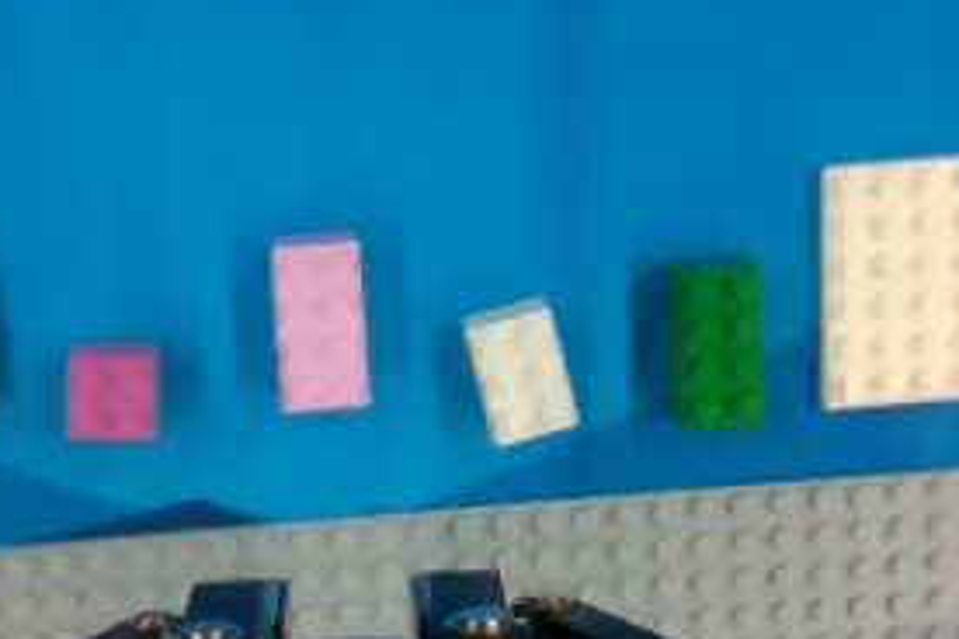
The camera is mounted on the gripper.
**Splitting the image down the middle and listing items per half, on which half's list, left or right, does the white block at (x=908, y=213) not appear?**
left

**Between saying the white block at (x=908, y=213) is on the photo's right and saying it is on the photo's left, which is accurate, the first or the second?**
the first

